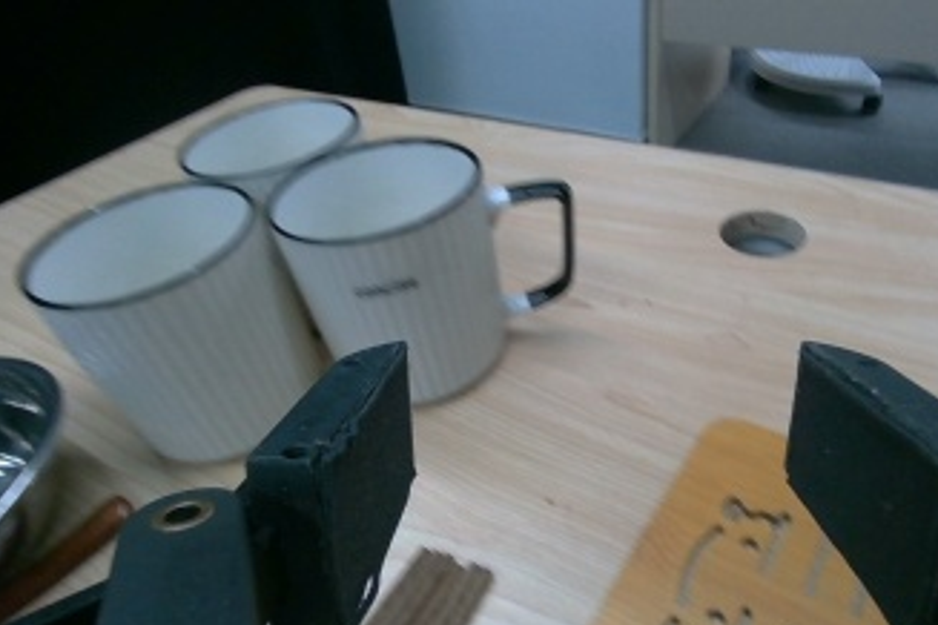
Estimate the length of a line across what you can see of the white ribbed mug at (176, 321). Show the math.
Actual size ≈ 8.4 cm
Edge pixels: (96, 383), (271, 249)
Apparent size = sqrt((271 - 96)^2 + (383 - 249)^2) = 220 px
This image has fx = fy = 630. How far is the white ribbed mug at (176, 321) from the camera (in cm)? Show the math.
Distance from the camera = focal length * actual size / apparent size = 630 * 8.4 / 220 = 24.1 cm
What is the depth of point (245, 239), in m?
0.238
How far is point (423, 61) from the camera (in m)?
1.751
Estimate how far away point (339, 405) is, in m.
0.079
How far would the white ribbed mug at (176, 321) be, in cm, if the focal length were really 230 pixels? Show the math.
Distance from the camera = focal length * actual size / apparent size = 230 * 8.4 / 220 = 8.8 cm
